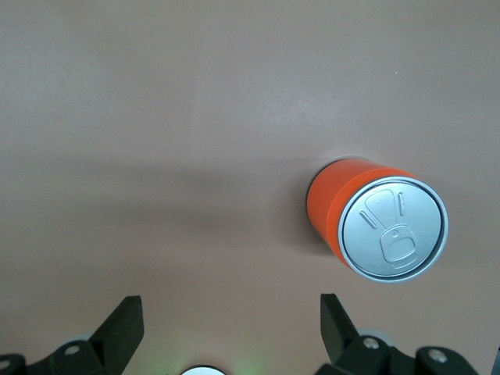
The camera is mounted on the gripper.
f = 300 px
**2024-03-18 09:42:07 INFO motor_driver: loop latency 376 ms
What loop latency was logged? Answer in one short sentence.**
The logged loop latency was 376 ms.

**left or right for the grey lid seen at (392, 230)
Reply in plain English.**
From the hand's current position, the grey lid seen at (392, 230) is to the right.

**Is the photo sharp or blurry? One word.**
Sharp

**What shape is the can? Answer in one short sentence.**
The can is a cylinder.

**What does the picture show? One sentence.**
An orange can with a silver pull-tab top is on a plain greyish-beige surface, with black gripper fingers at the bottom edge.

